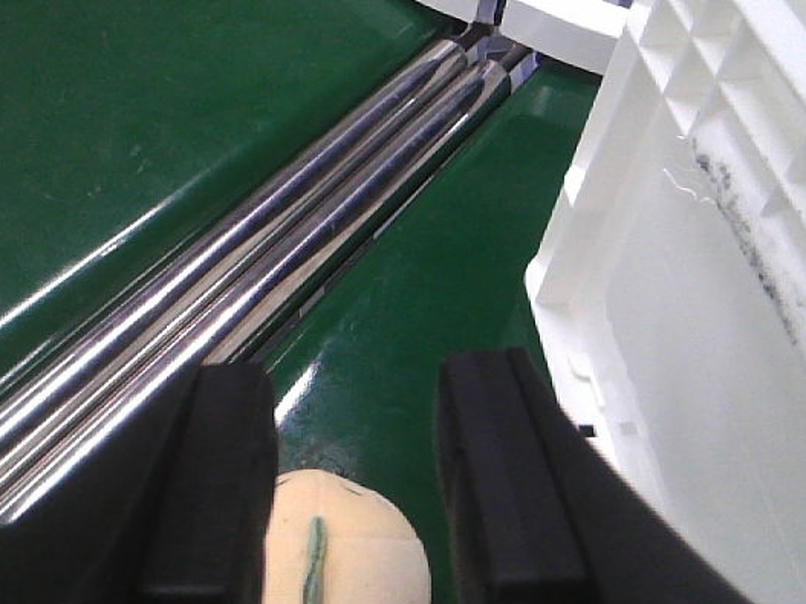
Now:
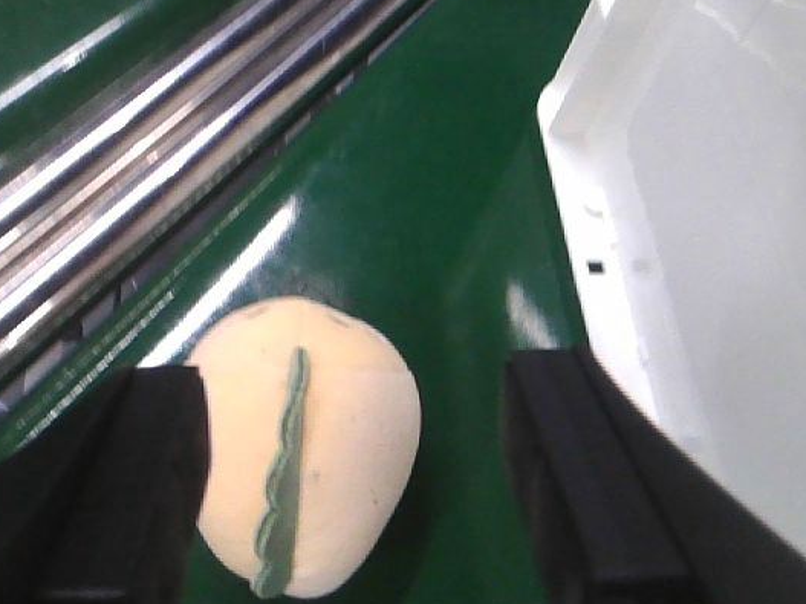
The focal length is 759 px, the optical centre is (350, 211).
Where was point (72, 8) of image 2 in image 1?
[113, 203]
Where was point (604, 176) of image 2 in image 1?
[590, 341]
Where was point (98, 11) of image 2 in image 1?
[136, 203]
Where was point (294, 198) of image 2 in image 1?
[309, 369]
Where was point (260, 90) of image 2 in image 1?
[278, 270]
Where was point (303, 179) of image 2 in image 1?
[317, 351]
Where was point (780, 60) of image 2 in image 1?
[711, 252]
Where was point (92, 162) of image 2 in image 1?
[128, 342]
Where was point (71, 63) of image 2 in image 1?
[111, 252]
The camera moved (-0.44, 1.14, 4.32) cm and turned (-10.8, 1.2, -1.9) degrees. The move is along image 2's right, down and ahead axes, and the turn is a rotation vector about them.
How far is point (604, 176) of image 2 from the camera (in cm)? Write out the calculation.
In image 1: (590, 341)
Lens distortion: small
Corrected for the turn = (590, 341) rotated by (10.8, -1.2, 1.9) degrees = (567, 204)
Parallax in x = 567 - 604 = -37 px
Pixels from centre = 567 - 350 = 217 px
Depth = (focal length * move right - pixels from centre * move ahead) / parallax = (759 * (-0.44) - 217 * 4.32) / (-37) = (-333.96 - 937.44) / (-37) = -1271.4 / (-37) = 34.4 cm
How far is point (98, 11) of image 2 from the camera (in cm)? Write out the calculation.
In image 1: (136, 203)
Lens distortion: small
Corrected for the turn = (136, 203) rotated by (10.8, -1.2, 1.9) degrees = (117, 50)
Parallax in y = 50 - 11 = 39 px
Pixels from centre = 50 - 211 = -161 px
Depth = (focal length * move down - pixels from centre * move ahead) / parallax = (759 * 1.14 - (-161) * 4.32) / 39 = (865.26 - (-695.52)) / 39 = 1560.78 / 39 = 40.0 cm
